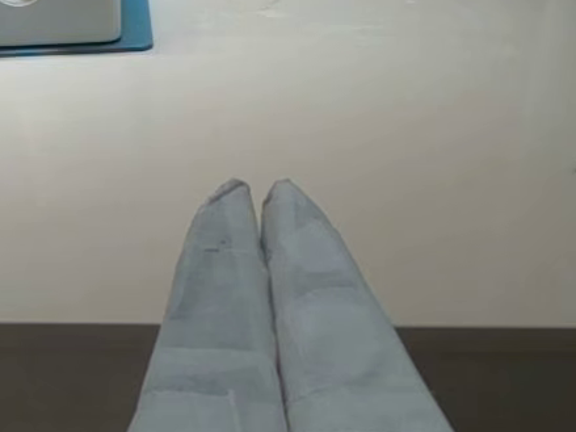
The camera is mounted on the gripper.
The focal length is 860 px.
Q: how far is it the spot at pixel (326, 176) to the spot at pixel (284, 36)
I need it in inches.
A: 8.0 inches.
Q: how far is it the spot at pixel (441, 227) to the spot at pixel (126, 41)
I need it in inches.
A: 11.6 inches.
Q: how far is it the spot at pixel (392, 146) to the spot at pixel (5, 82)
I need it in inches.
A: 10.2 inches.
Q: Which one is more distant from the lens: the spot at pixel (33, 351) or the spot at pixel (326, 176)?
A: The spot at pixel (326, 176).
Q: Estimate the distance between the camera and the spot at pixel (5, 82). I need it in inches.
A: 22.1 inches.
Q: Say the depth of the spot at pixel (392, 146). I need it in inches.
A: 20.2 inches.
